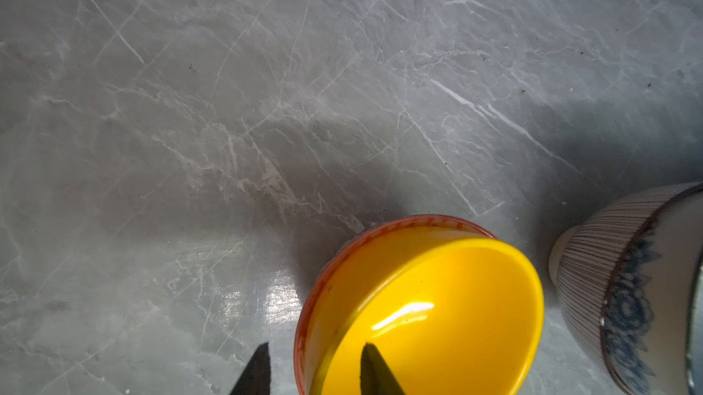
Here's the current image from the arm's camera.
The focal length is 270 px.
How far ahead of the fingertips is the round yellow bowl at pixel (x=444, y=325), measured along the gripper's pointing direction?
about 0.042 m
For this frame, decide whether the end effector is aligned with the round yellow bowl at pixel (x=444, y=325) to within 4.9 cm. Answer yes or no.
no
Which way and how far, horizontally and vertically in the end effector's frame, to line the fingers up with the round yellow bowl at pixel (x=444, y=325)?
0.069 m to the right; 0.032 m down
